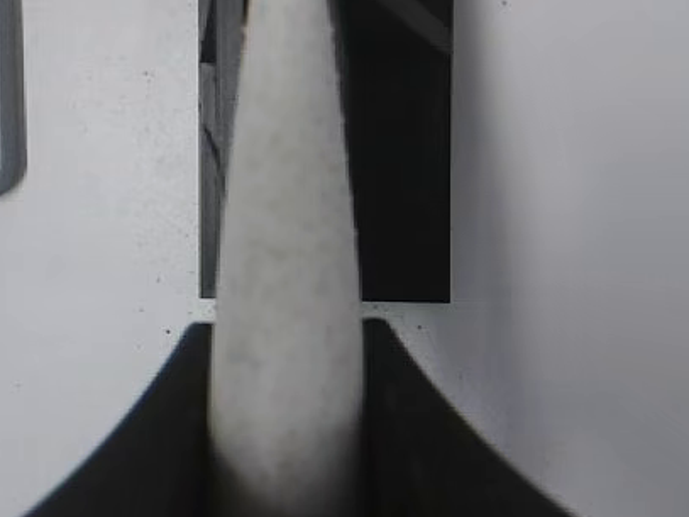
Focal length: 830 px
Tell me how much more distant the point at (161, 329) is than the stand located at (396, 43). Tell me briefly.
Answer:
Roughly 4.4cm farther from the camera.
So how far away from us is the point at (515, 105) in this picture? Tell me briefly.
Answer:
Maybe 25.8cm.
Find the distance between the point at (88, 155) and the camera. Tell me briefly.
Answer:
About 26.6cm.
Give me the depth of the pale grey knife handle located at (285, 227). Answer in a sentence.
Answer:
It's roughly 9.6cm from the lens.
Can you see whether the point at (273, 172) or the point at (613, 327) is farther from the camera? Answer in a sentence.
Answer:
I think the point at (613, 327).
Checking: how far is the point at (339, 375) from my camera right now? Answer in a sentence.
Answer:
The depth is 9.2cm.
